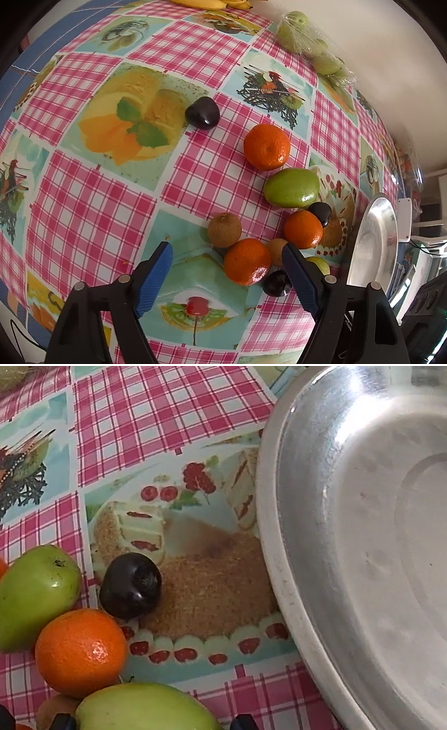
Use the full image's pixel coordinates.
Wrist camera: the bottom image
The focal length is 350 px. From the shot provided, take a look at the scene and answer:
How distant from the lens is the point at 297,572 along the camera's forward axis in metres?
0.117

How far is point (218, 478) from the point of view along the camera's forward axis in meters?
0.177

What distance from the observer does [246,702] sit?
126 mm

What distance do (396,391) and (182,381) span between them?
0.445 feet

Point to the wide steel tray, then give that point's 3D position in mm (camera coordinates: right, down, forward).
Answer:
(285, 594), at (19, 14, 109)

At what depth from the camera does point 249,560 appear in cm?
15.5

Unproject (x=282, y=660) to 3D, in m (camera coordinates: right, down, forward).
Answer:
(0.024, 0.043, 0.132)

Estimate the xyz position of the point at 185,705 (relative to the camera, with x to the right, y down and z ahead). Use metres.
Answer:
(-0.011, 0.049, 0.102)

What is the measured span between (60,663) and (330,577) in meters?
0.111

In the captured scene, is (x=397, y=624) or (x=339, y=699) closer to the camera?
(x=339, y=699)

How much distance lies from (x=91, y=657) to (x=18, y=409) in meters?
0.256

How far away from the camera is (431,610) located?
0.426 ft

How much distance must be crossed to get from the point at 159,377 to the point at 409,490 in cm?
17.6

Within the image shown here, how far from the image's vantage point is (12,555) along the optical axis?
18.5 cm

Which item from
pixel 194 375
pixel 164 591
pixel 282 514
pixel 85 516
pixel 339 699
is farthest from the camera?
pixel 194 375

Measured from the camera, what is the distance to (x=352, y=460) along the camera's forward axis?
167 millimetres

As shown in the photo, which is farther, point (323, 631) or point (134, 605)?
point (134, 605)

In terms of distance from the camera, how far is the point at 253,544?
0.158 meters
